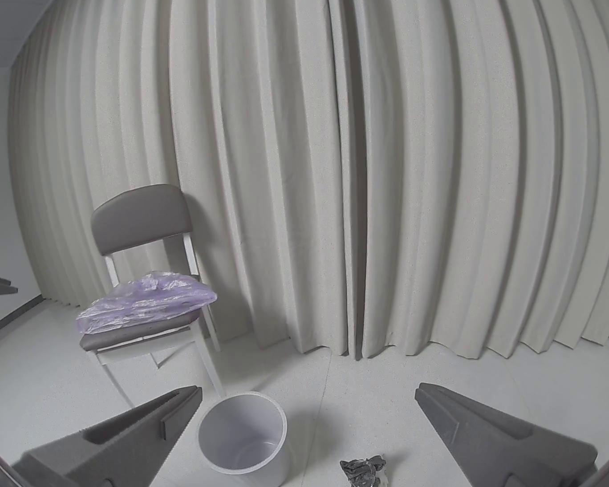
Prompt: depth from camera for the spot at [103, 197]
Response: Close to 104.6 cm.

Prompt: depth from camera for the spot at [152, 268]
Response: Close to 107.8 cm.

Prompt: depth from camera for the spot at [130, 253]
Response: Close to 110.7 cm.

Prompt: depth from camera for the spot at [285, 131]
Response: Close to 73.6 cm.

